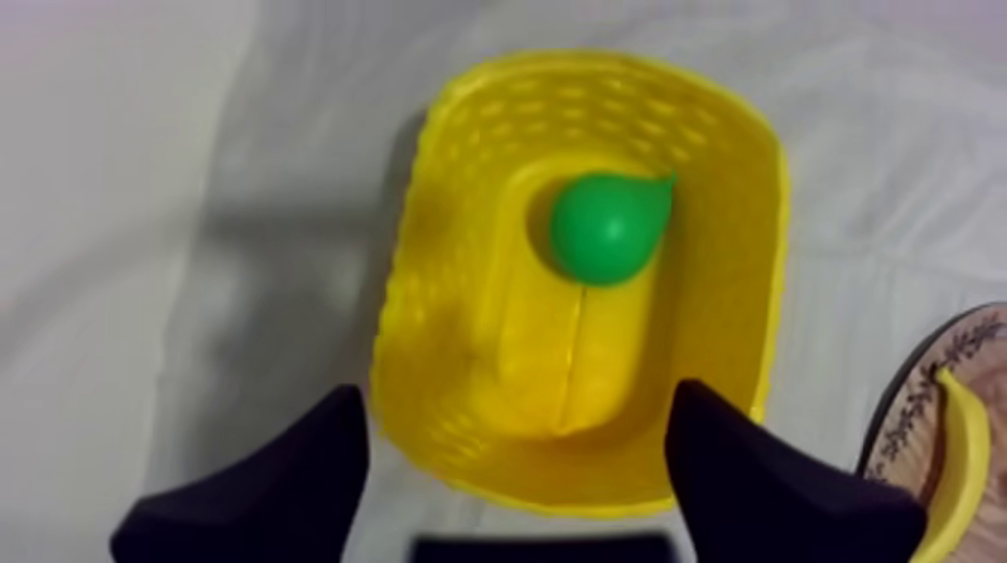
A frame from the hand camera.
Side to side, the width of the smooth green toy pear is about 73 mm.
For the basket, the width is 189 mm.
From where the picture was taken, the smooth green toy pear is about 343 mm away.
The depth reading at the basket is 378 mm.
